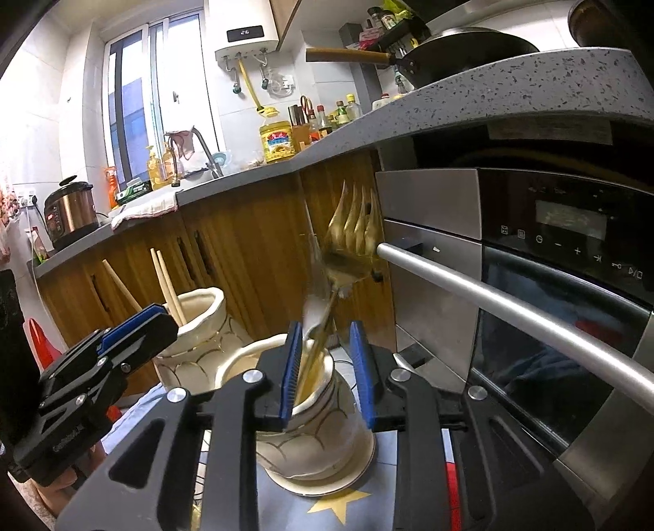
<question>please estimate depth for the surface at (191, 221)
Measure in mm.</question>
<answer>Depth: 716 mm.</answer>
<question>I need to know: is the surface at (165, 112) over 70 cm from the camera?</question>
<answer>Yep.</answer>
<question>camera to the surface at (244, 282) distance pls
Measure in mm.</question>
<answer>Estimated at 833 mm.</answer>
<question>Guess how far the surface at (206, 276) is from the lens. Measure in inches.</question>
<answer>Close to 31 in.</answer>
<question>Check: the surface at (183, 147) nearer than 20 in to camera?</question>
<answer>Nope.</answer>
